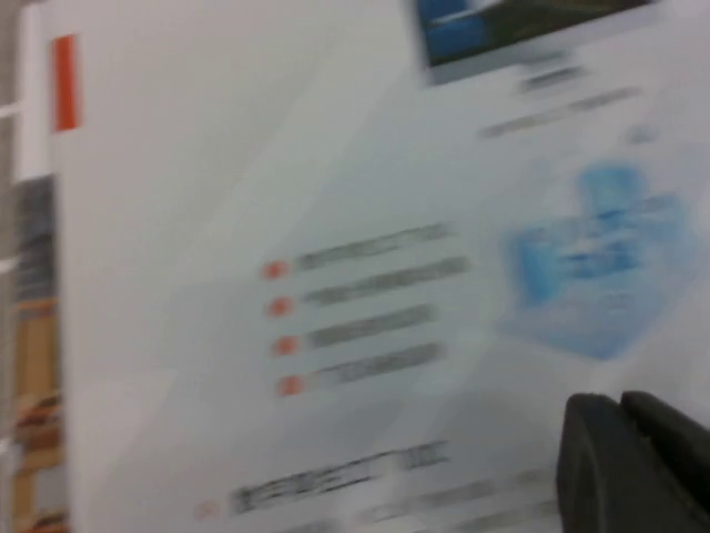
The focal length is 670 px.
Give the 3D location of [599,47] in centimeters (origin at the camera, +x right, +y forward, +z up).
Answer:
(5.5, 15.0, 5.1)

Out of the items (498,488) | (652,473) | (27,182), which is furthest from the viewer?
(27,182)

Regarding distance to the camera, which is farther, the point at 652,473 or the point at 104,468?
the point at 104,468

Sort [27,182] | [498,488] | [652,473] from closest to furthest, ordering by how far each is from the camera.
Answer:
[652,473] → [498,488] → [27,182]

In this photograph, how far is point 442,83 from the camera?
0.507ft

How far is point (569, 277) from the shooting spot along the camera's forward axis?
0.135 meters

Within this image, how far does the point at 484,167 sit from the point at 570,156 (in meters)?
0.018

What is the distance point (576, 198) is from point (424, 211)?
0.031 meters

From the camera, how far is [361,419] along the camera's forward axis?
0.135m

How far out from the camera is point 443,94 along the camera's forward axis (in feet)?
0.504

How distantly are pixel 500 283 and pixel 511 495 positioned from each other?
0.041 metres

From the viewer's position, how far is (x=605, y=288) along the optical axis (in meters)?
0.133

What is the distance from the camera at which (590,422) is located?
0.323ft

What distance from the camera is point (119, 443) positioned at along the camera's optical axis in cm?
14.3

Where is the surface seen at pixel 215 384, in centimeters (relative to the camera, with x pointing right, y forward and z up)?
(-2.9, 14.3, -2.3)

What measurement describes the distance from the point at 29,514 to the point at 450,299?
0.099 m

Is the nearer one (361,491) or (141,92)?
(361,491)

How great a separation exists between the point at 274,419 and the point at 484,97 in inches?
3.32

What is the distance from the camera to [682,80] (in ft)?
0.475

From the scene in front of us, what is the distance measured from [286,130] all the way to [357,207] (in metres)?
0.027

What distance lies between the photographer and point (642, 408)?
0.336 ft

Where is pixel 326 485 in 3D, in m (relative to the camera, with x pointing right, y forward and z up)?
(-0.005, 0.132, -0.042)

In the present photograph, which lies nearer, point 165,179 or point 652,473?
point 652,473
